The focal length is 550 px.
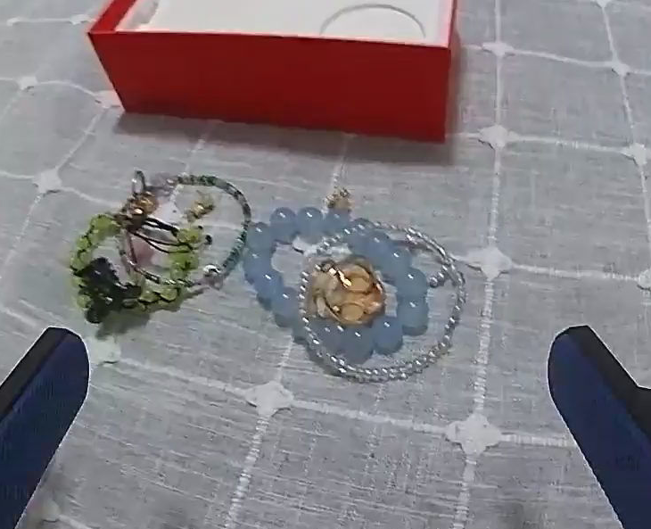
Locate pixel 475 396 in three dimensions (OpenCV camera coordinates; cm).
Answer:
(5.2, 4.7, 18.4)

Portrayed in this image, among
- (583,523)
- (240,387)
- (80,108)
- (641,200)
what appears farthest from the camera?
(80,108)

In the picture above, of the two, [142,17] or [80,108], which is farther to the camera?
[80,108]

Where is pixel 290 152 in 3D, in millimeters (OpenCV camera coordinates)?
(-17, -53, 257)

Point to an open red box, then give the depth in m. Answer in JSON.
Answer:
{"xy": [283, 75], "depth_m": 0.237}

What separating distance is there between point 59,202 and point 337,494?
0.623 feet

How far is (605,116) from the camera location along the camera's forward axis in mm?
246

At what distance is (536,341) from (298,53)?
0.502ft

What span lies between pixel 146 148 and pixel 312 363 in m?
0.146

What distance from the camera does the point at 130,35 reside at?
0.769ft

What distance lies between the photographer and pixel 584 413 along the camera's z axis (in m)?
0.094

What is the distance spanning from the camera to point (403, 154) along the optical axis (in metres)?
0.249

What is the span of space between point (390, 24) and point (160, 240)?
151 mm

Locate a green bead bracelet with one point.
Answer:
(127,268)

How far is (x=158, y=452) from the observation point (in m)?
0.183

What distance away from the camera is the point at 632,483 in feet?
0.242

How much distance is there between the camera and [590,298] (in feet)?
0.647

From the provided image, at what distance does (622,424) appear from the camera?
0.079m

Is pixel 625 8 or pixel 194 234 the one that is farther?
pixel 625 8

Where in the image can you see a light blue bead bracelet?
[341, 286]
